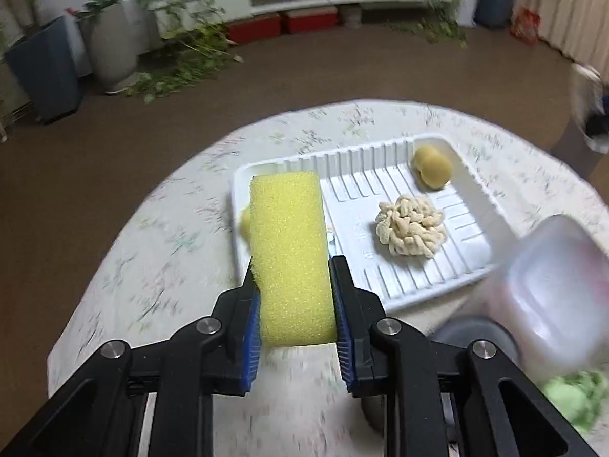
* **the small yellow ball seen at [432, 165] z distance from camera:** 339 mm.
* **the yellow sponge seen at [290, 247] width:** 26 mm.
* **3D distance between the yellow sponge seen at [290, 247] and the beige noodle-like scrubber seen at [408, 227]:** 207 mm.
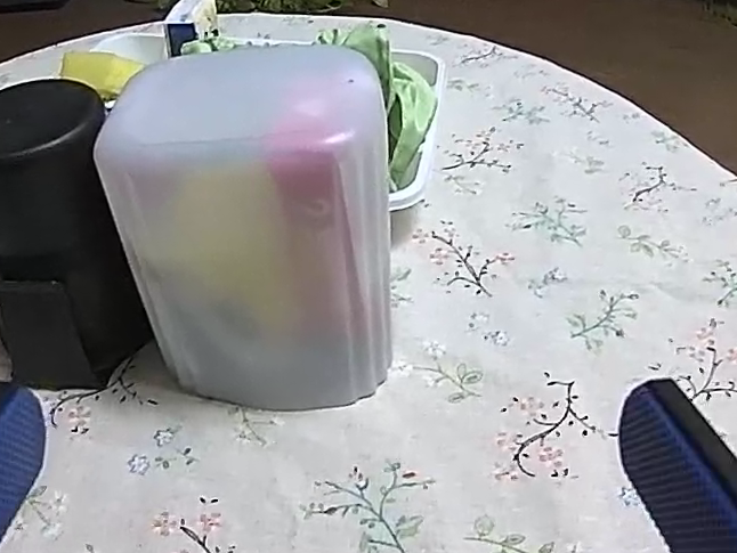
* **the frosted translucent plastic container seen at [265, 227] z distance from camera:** 236 mm.
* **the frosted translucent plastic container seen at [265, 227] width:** 98 mm.
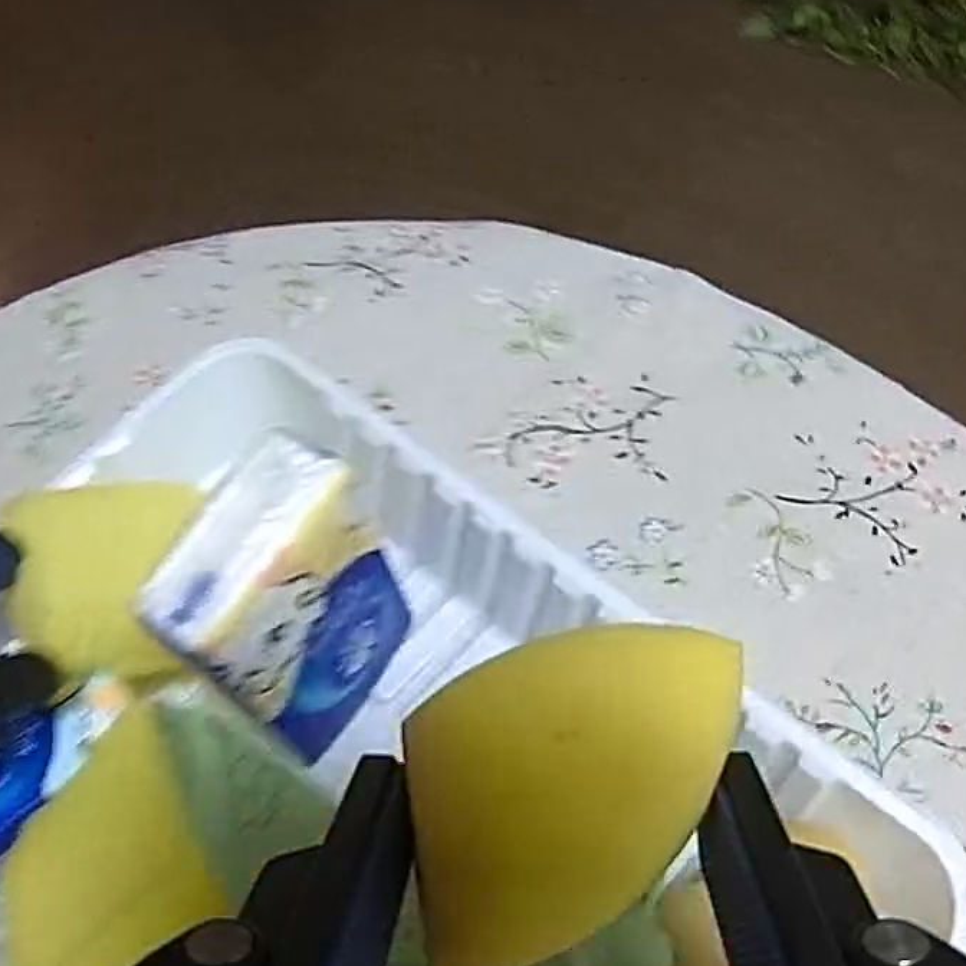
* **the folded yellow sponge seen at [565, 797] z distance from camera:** 105 mm.
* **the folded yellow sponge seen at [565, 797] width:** 40 mm.
